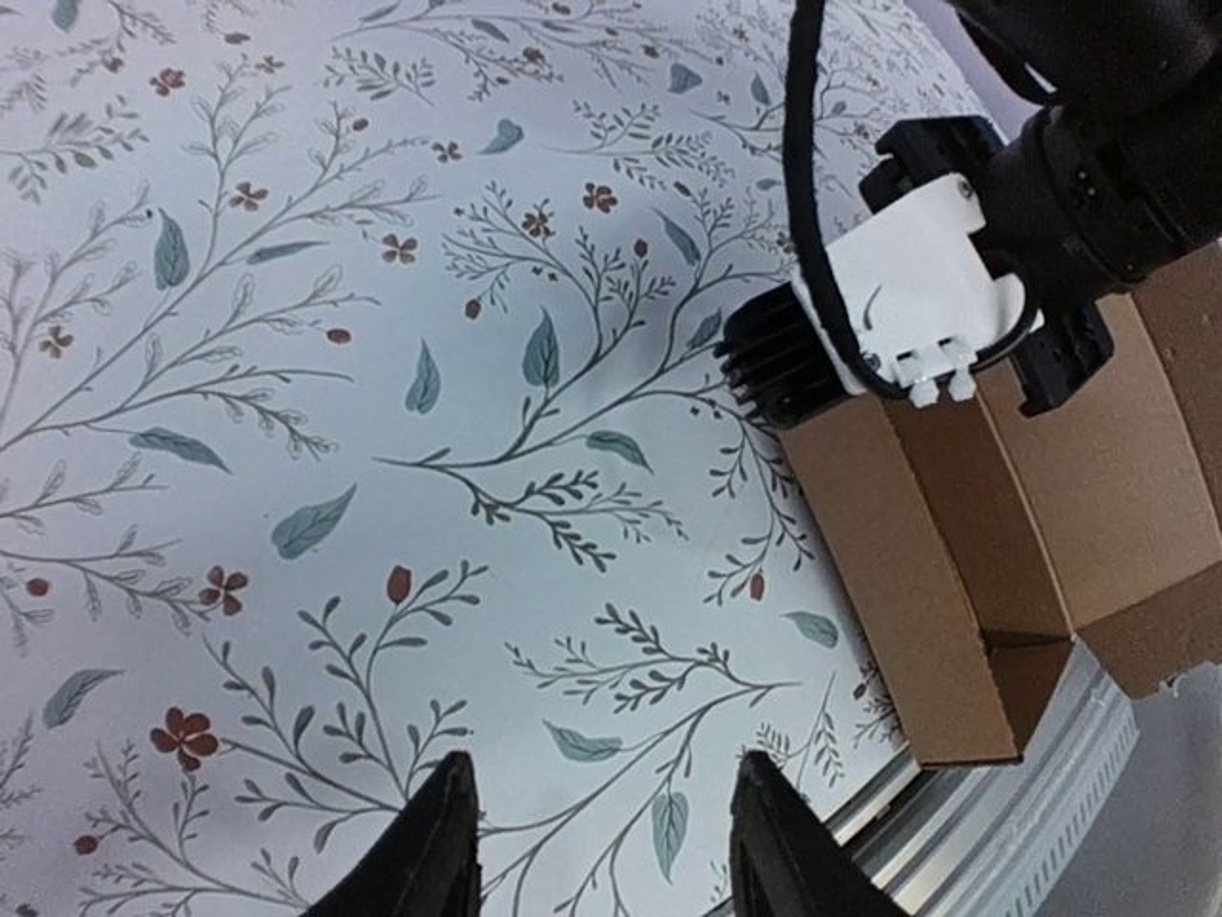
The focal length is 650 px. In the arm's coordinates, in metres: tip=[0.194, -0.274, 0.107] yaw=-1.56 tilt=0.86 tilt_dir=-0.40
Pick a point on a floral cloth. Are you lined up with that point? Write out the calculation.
Floral cloth: pixel (388, 478)
Spot straight below the gripper: (460, 726)
Offset right in the image ~ -0.027 m
Offset up in the image ~ 0.076 m
Image right, in the arm's axes = (cos(yaw), sin(yaw)) = (cos(-1.56), sin(-1.56)) = (0.011, -1.000)
Image up, in the arm's axes = (-sin(yaw), cos(yaw)) = (1.000, 0.011)
Move = offset right * image right + offset up * image up = -0.027 * (0.011, -1.000) + 0.076 * (1.000, 0.011) = (0.076, 0.028) m
Goal = tip + move = (0.194, -0.274) + (0.076, 0.028) = (0.270, -0.246) m
Distance to move = sqrt(0.076**2 + 0.028**2) = 0.081 m
Lined up (within 0.02 m)? 0.081 >= 0.02, so no
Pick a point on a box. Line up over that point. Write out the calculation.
Box: pixel (995, 535)
Spot straight below the gripper: (460, 726)
Offset right in the image ~ 0.240 m
Offset up in the image ~ 0.071 m
Image right, in the arm's axes = (cos(yaw), sin(yaw)) = (cos(-1.56), sin(-1.56)) = (0.011, -1.000)
Image up, in the arm's axes = (-sin(yaw), cos(yaw)) = (1.000, 0.011)
Move = offset right * image right + offset up * image up = 0.240 * (0.011, -1.000) + 0.071 * (1.000, 0.011) = (0.074, -0.239) m
Goal = tip + move = (0.194, -0.274) + (0.074, -0.239) = (0.268, -0.513) m
Distance to move = sqrt(0.074**2 + (-0.239)**2) = 0.250 m
Lined up before moving (within 0.02 m)? 0.250 >= 0.02, so no
